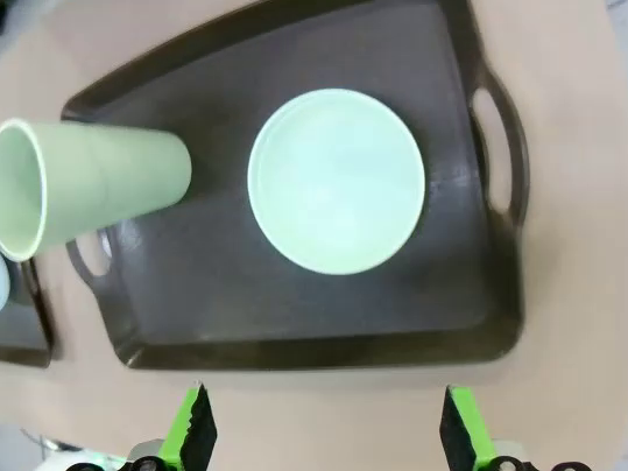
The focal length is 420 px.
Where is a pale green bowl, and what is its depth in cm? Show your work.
Position in the image: (334, 180)
Endpoints: (336, 89), (336, 274)
Apparent size = 274 − 89 = 185 px
Physical size ≈ 11.6 cm
Distance from the camera = focal length × physical size ÷ apparent size = 420 × 11.6 ÷ 185 = 26.3 cm
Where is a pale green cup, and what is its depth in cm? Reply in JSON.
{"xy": [85, 188], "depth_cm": 22.9}
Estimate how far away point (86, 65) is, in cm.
36.1
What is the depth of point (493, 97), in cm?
23.7
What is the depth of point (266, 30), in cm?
29.3
